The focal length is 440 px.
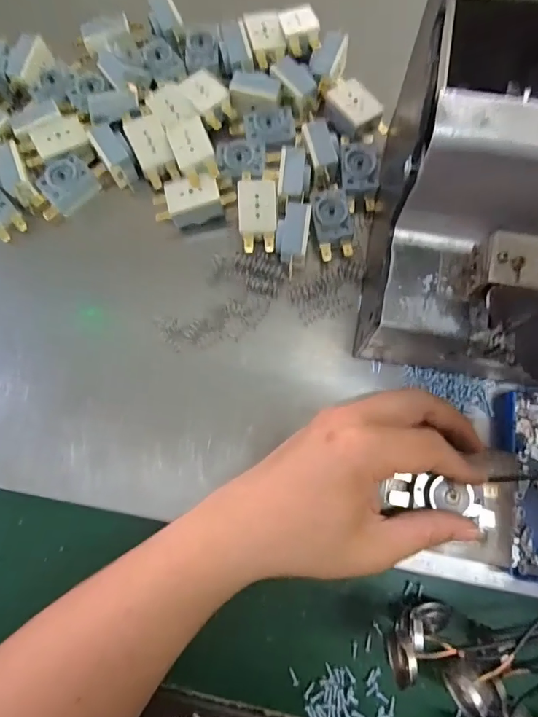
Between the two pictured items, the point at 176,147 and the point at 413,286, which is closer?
the point at 413,286

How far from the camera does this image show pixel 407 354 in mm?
292

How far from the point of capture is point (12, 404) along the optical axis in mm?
302

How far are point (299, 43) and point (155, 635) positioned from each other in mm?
404

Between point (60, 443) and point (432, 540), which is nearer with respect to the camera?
point (432, 540)

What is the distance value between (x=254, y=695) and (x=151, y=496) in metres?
0.142

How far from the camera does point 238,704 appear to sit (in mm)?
277

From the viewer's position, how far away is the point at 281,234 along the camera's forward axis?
0.297 metres

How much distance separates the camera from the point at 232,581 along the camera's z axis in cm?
22.1

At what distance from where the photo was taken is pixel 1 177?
321mm

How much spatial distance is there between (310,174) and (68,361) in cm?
21.8

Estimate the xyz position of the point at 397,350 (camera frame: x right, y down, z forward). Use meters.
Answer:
(0.086, -0.006, 0.292)

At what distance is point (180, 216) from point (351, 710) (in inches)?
13.55

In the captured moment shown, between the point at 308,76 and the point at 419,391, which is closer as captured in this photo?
the point at 419,391

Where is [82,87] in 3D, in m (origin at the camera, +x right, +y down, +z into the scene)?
(-0.145, -0.210, 0.339)

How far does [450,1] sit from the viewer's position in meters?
0.192

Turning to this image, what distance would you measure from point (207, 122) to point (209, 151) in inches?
1.49

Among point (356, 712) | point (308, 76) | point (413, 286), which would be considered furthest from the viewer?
point (308, 76)

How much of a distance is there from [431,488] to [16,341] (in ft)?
0.967

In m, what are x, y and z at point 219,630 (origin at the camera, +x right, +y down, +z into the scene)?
(-0.032, 0.179, 0.287)

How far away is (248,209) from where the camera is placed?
11.96 inches

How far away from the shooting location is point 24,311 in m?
0.321

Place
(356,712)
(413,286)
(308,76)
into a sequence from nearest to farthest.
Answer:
1. (413,286)
2. (356,712)
3. (308,76)
